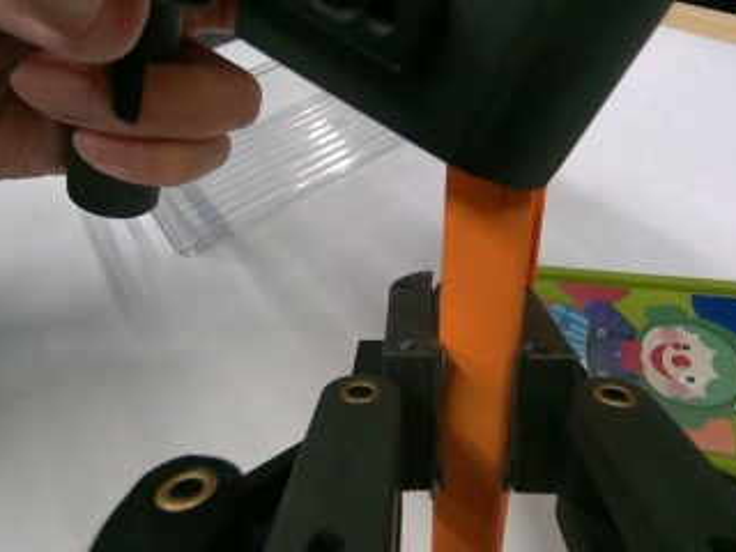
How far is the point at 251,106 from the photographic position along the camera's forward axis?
6.22 inches

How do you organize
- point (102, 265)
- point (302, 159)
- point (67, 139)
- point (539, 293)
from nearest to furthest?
point (67, 139) → point (539, 293) → point (102, 265) → point (302, 159)

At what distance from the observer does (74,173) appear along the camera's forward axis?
0.164 metres

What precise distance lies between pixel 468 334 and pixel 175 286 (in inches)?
8.50

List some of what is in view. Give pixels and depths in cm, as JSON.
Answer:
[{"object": "green cartoon phone case", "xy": [725, 346], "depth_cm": 16.1}]

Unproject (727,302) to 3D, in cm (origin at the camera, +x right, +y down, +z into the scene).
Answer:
(13.2, 1.0, 17.2)

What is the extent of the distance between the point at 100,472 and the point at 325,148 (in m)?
0.206

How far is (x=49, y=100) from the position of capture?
0.433ft

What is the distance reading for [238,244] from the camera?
26.4cm

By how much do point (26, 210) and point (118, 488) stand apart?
0.712ft

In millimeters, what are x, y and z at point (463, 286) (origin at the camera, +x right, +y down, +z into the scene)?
(12, 1, 62)

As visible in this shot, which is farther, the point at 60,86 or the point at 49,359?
the point at 49,359

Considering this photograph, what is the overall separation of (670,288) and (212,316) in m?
0.193

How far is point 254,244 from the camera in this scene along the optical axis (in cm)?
26.2

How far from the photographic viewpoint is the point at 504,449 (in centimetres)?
7.4

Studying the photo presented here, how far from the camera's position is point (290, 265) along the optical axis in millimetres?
246

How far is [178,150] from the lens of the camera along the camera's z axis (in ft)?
0.509

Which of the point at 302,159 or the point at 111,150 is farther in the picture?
the point at 302,159
